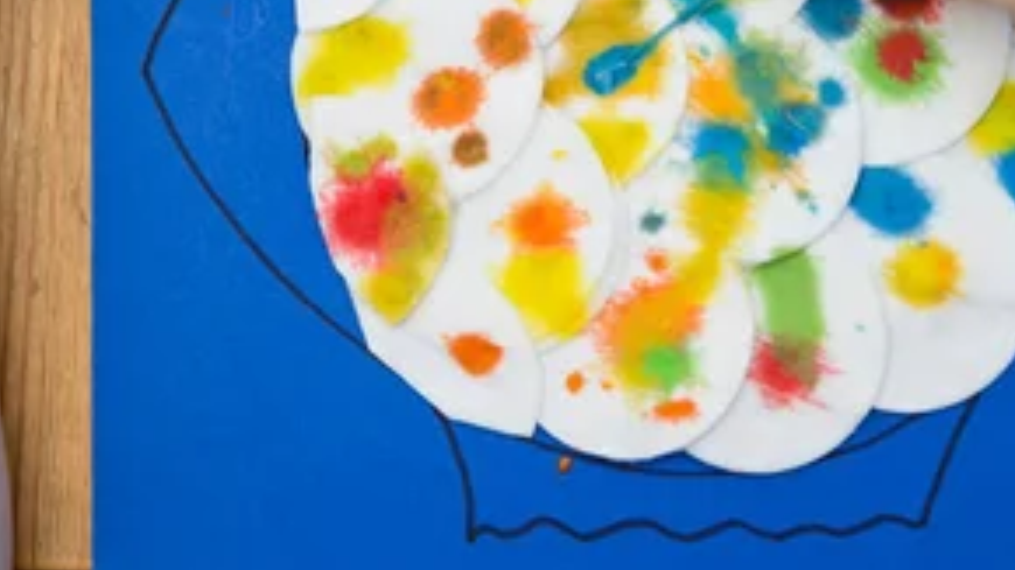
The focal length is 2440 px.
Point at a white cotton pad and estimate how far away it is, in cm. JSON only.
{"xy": [652, 344], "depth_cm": 49.9}
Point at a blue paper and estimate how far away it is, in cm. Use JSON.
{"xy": [915, 512], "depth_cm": 49.7}
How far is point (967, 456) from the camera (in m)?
0.497
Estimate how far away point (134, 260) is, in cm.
50.3
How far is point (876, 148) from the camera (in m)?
0.504
